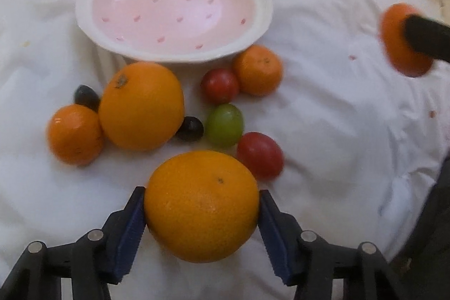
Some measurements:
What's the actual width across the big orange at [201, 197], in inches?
~2.1 inches.
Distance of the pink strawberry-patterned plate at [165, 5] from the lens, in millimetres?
~204 millimetres.
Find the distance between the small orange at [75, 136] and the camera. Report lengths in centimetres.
~12.8 centimetres.
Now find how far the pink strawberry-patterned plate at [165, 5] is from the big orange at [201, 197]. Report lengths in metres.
~0.206 metres.
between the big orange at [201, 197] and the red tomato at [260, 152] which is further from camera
The red tomato.
